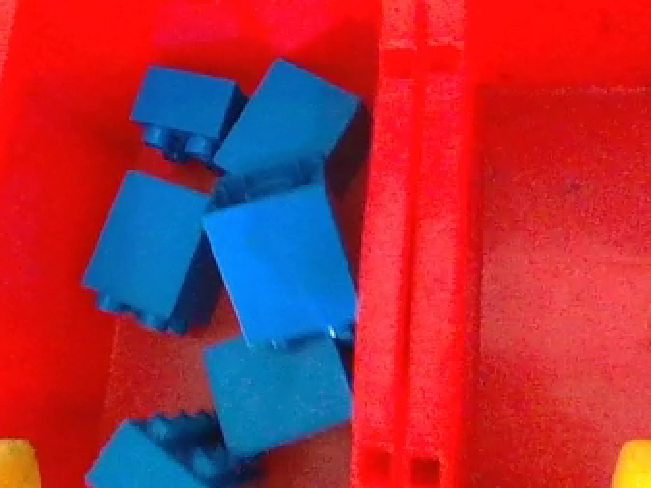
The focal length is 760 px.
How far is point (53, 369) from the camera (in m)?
0.224
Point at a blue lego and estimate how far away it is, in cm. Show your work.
Pixel: (151, 269)
Opposite edges: (138, 319), (189, 190)
Apparent span = sqrt((189 - 138)**2 + (319 - 190)**2) = 139 px
Real span ~ 4.2 cm
Depth = focal length * real span / apparent span = 760 * 4.2 / 139 = 23.0 cm
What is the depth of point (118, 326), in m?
0.255
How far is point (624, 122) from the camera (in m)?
0.233
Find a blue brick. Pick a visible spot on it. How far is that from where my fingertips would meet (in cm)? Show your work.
Where the fingertips would meet: at (327, 477), depth ~ 9.3 cm
Blue brick: at (186, 112), depth ~ 23.5 cm
Forward = object depth - fingertip depth = 23.5 - 9.3 = 14.2 cm
Right of the fingertips ~ -4.3 cm
Down from the fingertips ~ -6.1 cm
Straight-line distance = sqrt(forward**2 + right**2 + down**2) = sqrt(14.2**2 + (-4.3)**2 + (-6.1)**2) = 16.0 cm
